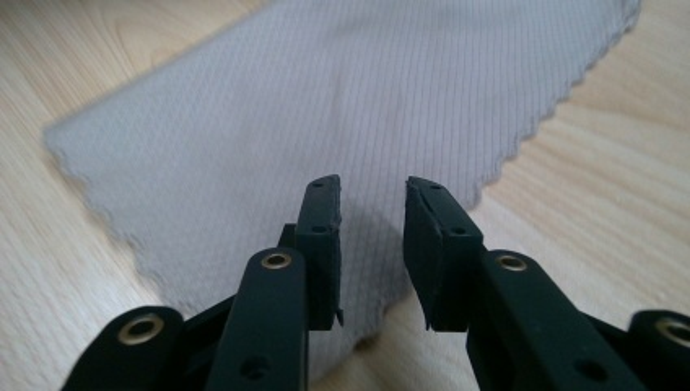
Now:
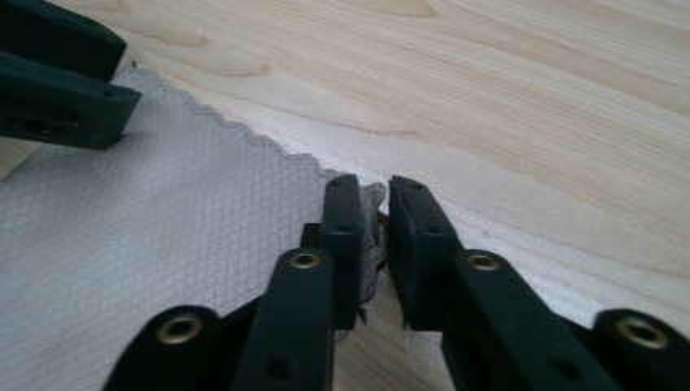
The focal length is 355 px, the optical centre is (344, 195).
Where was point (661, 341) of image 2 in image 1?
on the gripper
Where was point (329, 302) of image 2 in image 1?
on the gripper
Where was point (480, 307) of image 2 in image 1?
on the gripper
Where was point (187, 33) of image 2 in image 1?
out of view
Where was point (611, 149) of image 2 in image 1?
out of view
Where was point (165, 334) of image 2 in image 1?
on the gripper
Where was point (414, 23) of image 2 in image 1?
out of view
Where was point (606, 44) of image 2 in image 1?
out of view
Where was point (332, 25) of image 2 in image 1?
out of view
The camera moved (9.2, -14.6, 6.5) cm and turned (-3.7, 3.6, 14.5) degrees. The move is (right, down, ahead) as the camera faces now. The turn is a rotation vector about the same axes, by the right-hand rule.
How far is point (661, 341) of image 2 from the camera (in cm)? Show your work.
In image 1: it moves with the camera, so can't triangulate
Depth ≈ 5.2 cm
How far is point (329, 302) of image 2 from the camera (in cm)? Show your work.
In image 1: it moves with the camera, so can't triangulate
Depth ≈ 5.8 cm
